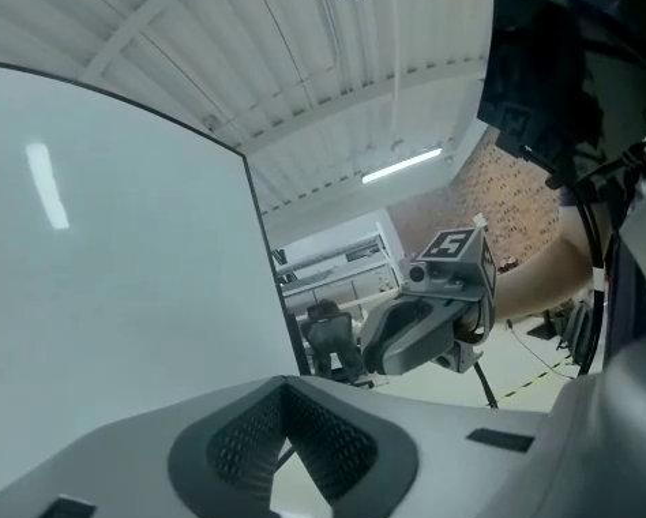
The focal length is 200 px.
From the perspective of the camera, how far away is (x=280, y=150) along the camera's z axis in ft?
7.361

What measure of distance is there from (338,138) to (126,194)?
2.584 metres

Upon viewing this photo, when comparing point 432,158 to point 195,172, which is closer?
point 195,172

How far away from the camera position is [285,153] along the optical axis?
91.48 inches

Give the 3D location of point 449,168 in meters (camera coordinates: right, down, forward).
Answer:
(2.368, -1.659, 3.480)

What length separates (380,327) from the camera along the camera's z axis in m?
0.205

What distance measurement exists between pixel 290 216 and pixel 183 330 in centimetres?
343.0

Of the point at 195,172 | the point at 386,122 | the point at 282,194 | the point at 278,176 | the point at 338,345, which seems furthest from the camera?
the point at 282,194

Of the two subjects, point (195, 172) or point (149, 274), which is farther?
point (195, 172)

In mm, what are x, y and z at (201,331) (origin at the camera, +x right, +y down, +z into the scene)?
(-214, 132, 312)

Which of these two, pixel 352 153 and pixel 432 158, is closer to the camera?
pixel 352 153

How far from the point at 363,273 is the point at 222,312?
310.8 centimetres

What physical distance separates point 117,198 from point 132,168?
0.084 metres

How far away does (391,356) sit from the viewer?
15.4cm

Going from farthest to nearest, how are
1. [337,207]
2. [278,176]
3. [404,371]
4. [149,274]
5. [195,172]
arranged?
[337,207]
[278,176]
[195,172]
[149,274]
[404,371]

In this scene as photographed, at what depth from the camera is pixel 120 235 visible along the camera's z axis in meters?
0.234

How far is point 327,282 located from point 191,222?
9.883 feet

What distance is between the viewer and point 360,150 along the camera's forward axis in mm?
2744

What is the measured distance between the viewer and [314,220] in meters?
3.830

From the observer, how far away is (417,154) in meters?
2.567

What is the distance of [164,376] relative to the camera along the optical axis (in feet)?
0.735

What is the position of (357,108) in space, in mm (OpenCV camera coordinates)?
(384, -1459, 1785)

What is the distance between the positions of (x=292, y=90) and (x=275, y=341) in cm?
203.1
